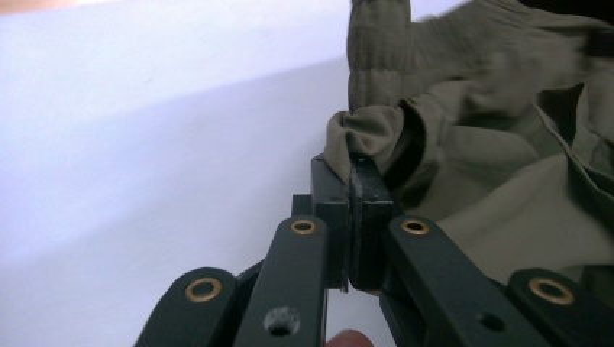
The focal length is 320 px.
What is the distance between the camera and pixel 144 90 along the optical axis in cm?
22.0

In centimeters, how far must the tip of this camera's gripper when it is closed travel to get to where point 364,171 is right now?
1.5

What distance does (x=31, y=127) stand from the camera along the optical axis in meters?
0.185

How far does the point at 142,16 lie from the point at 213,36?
0.193 ft

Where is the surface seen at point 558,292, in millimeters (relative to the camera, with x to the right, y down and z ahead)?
(45, 22, 56)

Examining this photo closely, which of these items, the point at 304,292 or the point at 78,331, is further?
the point at 78,331

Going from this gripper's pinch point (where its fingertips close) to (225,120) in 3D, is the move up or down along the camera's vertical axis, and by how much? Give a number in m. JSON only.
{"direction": "up", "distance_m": 0.040}

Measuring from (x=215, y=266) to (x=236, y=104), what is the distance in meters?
0.121

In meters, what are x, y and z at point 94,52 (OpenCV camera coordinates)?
(-0.154, -0.088, 0.226)

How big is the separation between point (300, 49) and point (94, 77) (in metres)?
0.165

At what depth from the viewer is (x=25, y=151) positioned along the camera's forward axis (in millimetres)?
177

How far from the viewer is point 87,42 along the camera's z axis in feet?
0.755

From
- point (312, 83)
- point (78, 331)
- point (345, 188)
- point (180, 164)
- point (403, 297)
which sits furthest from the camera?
point (312, 83)

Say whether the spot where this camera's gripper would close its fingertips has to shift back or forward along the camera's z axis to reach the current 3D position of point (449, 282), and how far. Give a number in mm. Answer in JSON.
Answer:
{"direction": "back", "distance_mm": 55}

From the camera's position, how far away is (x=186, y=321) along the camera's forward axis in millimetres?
52

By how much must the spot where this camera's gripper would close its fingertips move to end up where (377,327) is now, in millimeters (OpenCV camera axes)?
(29, 84, 62)

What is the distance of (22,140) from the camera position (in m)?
0.180

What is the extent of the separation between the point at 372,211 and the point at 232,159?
0.144 m

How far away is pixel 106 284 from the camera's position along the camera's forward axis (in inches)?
6.00

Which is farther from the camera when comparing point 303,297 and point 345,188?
point 345,188

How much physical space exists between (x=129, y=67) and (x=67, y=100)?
0.048m

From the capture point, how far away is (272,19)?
0.303 m

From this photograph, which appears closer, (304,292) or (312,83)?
(304,292)

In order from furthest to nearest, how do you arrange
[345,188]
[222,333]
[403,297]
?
[345,188]
[403,297]
[222,333]

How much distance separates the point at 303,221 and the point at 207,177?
135mm

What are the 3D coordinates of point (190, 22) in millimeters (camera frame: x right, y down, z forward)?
(-101, -131, 271)

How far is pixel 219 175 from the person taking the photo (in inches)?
7.87
